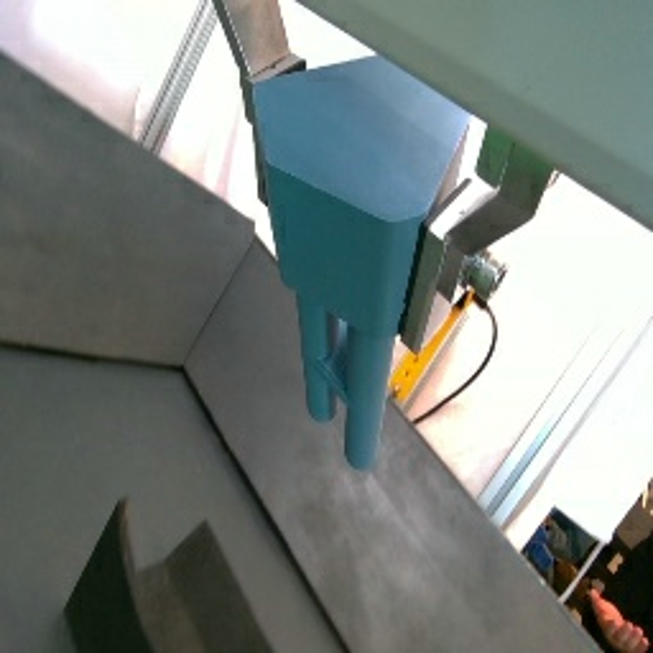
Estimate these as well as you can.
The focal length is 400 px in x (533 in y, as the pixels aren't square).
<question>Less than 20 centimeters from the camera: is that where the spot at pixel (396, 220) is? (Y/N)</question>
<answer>Y.</answer>
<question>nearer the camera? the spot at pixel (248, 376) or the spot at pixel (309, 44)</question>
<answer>spot at pixel (248, 376)</answer>
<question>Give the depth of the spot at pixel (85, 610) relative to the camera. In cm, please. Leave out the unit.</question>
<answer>25.1</answer>
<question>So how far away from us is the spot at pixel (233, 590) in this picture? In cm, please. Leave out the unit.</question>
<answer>31.6</answer>
